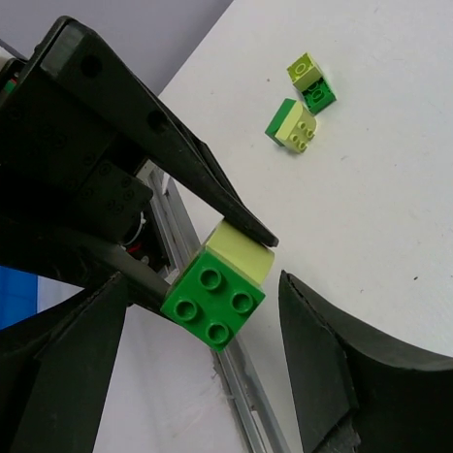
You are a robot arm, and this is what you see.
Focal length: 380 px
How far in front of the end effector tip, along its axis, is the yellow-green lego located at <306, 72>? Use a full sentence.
Moving straight along its axis, the tool tip reaches the level of the yellow-green lego located at <306, 72> after 34.1 cm.

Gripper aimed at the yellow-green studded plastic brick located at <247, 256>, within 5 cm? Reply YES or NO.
YES.

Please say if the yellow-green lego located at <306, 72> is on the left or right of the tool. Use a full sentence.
The yellow-green lego located at <306, 72> lies to the gripper's right.

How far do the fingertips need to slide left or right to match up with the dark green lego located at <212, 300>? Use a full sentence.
Compared with the fingertips, the dark green lego located at <212, 300> sits off to the side by 0.4 cm right.

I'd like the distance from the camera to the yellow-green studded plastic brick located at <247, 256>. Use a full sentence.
The yellow-green studded plastic brick located at <247, 256> lies at roughly 17.8 cm from the camera.

